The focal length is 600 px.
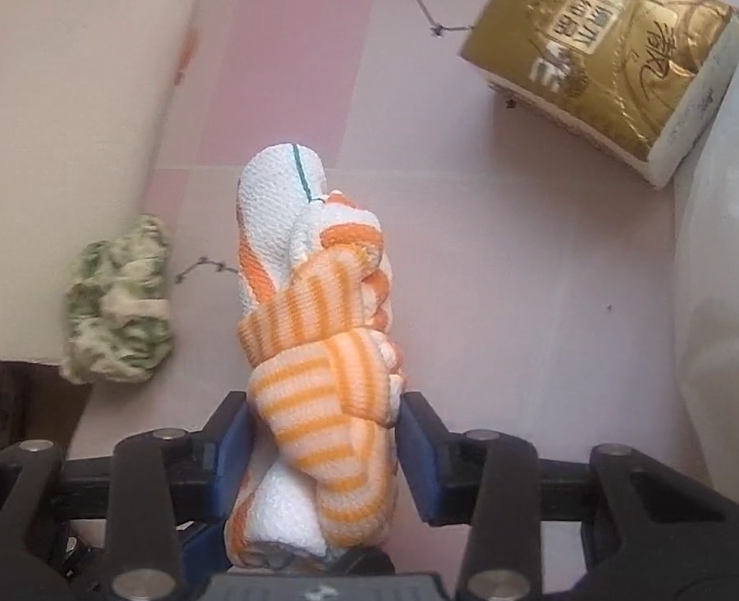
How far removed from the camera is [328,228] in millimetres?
153

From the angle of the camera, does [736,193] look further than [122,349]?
No

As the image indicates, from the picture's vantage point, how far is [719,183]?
12.4 cm

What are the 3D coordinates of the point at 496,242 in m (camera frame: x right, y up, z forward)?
(0.049, 0.022, 0.227)

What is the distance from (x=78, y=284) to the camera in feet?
1.027

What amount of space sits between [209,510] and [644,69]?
0.157 m

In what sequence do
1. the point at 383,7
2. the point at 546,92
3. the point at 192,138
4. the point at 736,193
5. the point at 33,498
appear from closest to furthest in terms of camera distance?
the point at 33,498 → the point at 736,193 → the point at 546,92 → the point at 383,7 → the point at 192,138

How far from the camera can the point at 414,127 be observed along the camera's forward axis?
0.835ft

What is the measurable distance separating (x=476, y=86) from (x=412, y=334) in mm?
106

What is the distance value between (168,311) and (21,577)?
27.1 centimetres

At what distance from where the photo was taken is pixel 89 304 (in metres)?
0.312

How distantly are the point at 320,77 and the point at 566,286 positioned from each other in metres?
0.164

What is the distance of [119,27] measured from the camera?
333 millimetres

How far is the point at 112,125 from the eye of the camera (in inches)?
13.80

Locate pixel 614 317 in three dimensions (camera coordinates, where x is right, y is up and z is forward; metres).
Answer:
(0.085, -0.006, 0.198)

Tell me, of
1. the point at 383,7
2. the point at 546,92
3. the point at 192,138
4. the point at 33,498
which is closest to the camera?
the point at 33,498

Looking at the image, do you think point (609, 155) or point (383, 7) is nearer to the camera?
point (609, 155)

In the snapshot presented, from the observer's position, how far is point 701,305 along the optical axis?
13.0cm

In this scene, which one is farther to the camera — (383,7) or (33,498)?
(383,7)

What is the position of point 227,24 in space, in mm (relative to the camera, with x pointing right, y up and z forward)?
(-86, 171, 340)

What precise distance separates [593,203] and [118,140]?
29.3 centimetres

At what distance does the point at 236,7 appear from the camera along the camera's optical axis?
339 millimetres

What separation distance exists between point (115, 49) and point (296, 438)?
316mm
